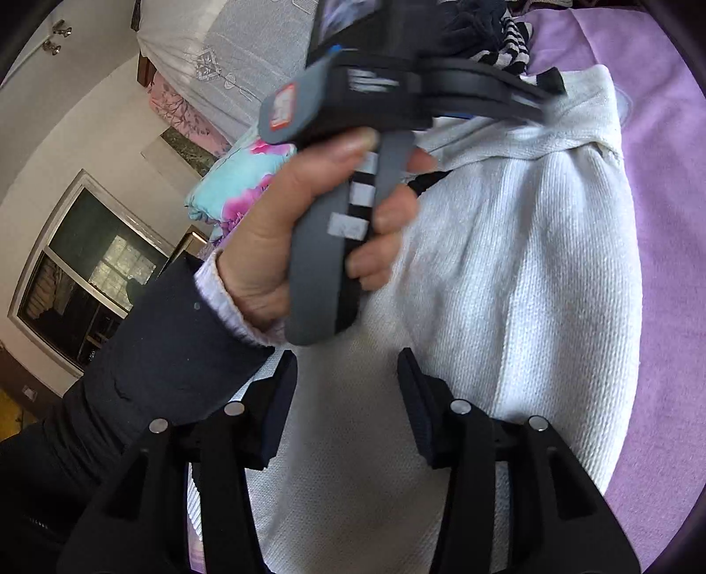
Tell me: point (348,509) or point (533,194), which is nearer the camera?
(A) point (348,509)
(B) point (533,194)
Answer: (A) point (348,509)
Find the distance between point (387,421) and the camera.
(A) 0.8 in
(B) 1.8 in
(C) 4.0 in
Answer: (C) 4.0 in
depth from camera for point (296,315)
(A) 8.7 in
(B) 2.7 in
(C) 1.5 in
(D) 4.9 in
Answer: (D) 4.9 in
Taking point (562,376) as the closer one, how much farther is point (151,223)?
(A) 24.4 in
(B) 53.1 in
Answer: (B) 53.1 in
